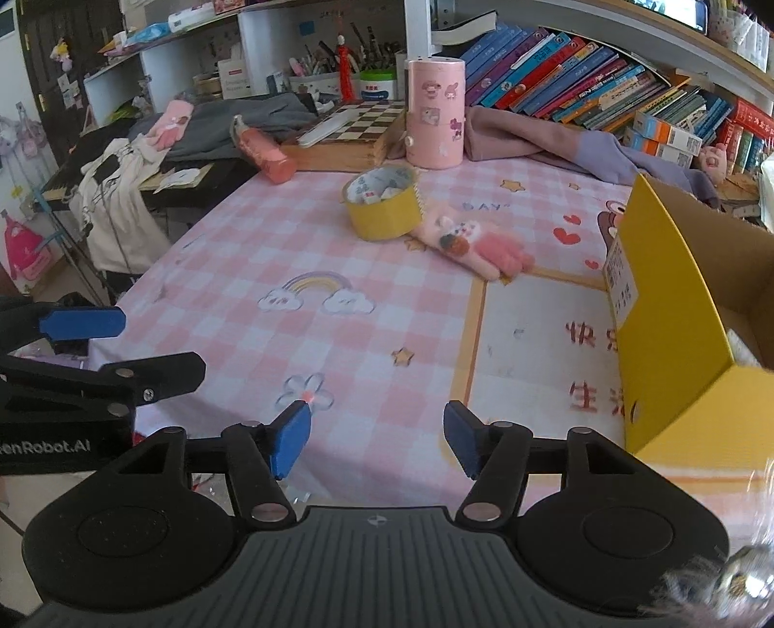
**Question:** Taking the top-left corner as the origin, which would have the maximum y pixel coordinate, the pink bottle at (436,79) or the yellow tape roll?
a. the pink bottle b. the yellow tape roll
**Answer:** b

**Question:** In photo terms, if a rope tied to the yellow box at (683,315) is pulled leftwards, does the yellow box at (683,315) move toward the centre or away from the centre?
a. toward the centre b. away from the centre
**Answer:** a

